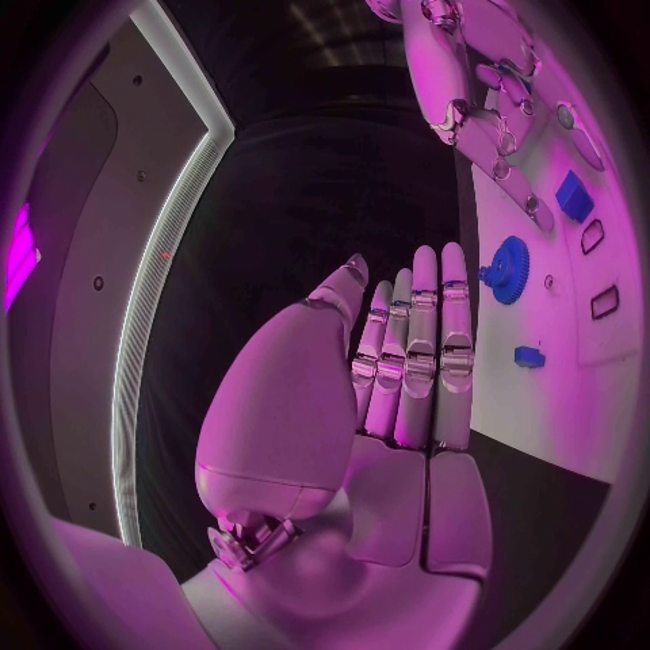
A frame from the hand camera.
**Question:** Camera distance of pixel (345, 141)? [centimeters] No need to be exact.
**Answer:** About 84 centimeters

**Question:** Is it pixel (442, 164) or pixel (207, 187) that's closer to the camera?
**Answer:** Pixel (442, 164)

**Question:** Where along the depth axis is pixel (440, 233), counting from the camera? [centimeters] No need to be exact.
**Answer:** About 59 centimeters

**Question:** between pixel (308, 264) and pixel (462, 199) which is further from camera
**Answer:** Pixel (308, 264)

